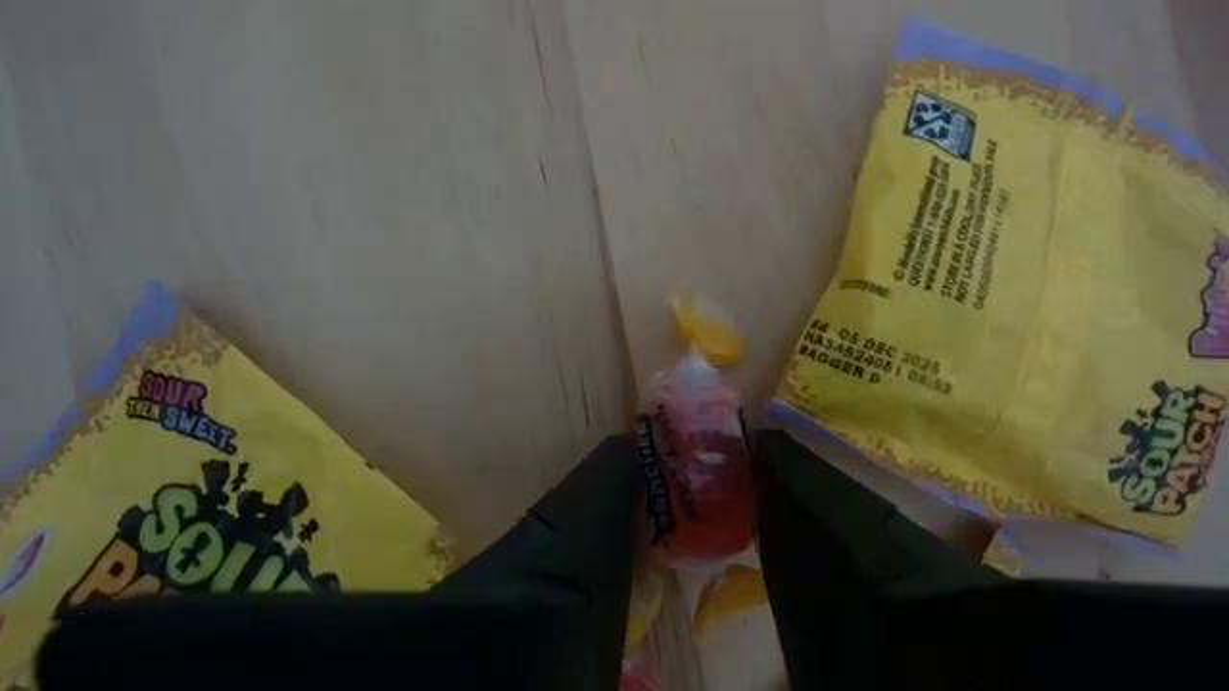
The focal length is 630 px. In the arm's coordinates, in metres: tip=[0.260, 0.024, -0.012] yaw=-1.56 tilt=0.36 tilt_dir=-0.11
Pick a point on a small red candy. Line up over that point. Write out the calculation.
Small red candy: pixel (692, 452)
Where the gripper would land: (679, 454)
Offset right in the picture: about 0.001 m
Offset up in the picture: about 0.003 m
Picture right, in the arm's axes = (cos(yaw), sin(yaw)) = (cos(-1.56), sin(-1.56)) = (0.011, -1.000)
Picture up, in the arm's axes = (-sin(yaw), cos(yaw)) = (1.000, 0.011)
Move = offset right * picture right + offset up * picture up = 0.001 * (0.011, -1.000) + 0.003 * (1.000, 0.011) = (0.003, -0.001) m
Goal = tip + move = (0.260, 0.024) + (0.003, -0.001) = (0.263, 0.023) m
Length of the move = sqrt(0.003^2 + (-0.001)^2) = 0.003 m
Already lined up (within 0.02 m)? 0.003 < 0.02, so yes
